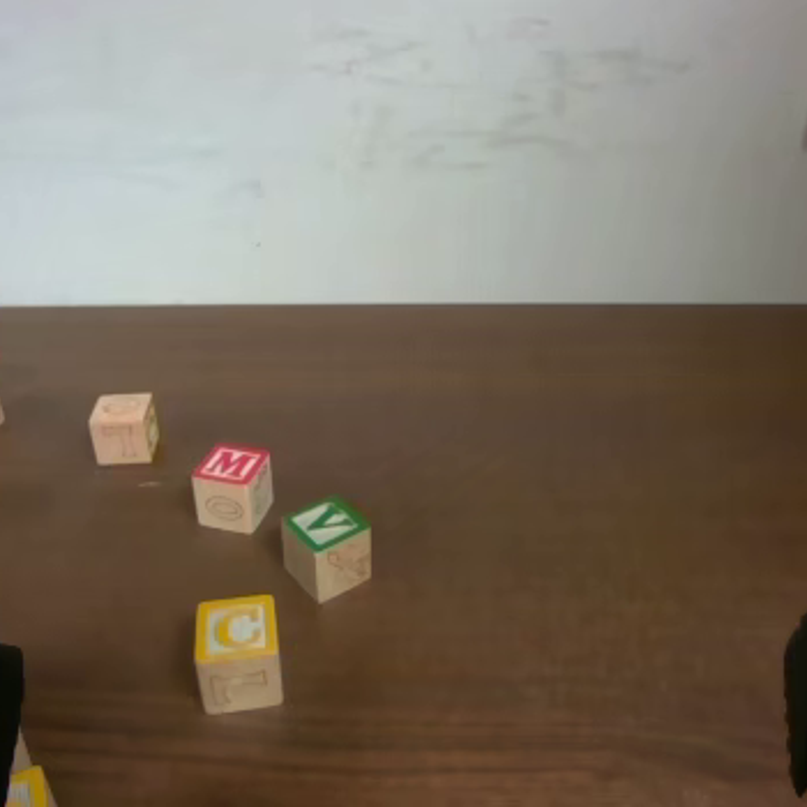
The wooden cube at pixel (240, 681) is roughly 3cm across.
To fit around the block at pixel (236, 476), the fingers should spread 4cm.
